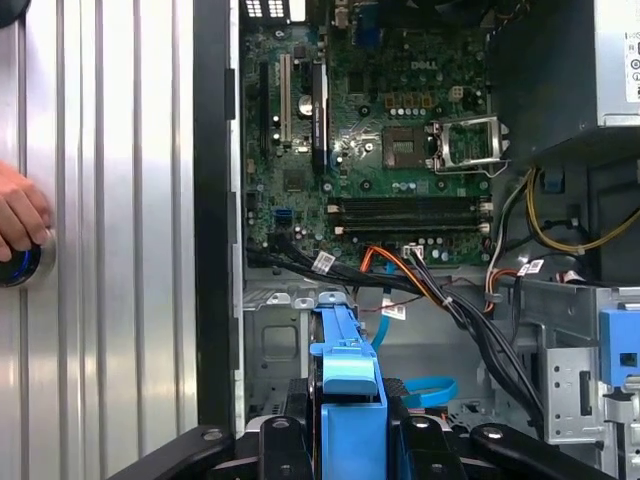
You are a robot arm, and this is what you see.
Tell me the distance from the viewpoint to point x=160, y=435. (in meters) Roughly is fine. 0.41 m.
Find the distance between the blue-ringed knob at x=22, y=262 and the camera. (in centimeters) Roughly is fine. 38 cm.
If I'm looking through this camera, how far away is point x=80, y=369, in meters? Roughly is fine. I'd estimate 0.41 m.
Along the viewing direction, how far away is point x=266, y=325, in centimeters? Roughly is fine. Close to 41 cm.
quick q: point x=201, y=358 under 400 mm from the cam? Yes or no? yes
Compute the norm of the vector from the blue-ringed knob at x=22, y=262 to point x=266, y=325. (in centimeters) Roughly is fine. 24 cm or so.
